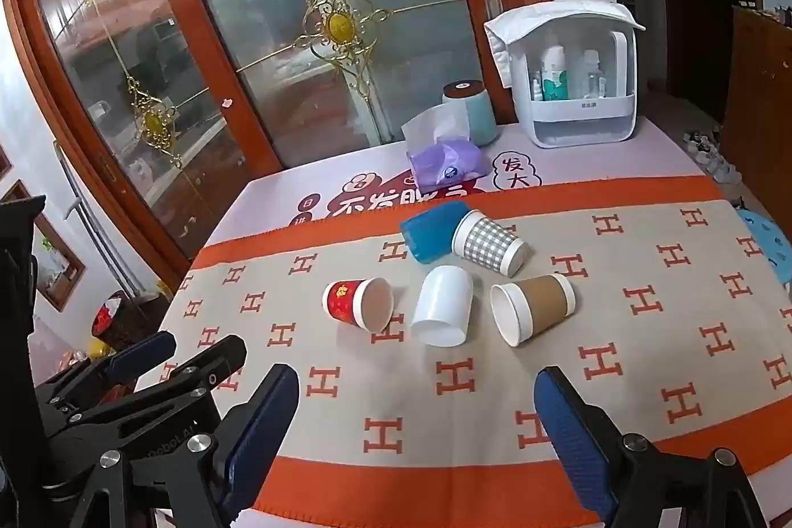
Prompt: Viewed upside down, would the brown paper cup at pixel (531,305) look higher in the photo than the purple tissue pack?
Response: Yes.

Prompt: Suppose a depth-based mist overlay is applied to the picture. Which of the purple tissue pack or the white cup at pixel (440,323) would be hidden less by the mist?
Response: The white cup.

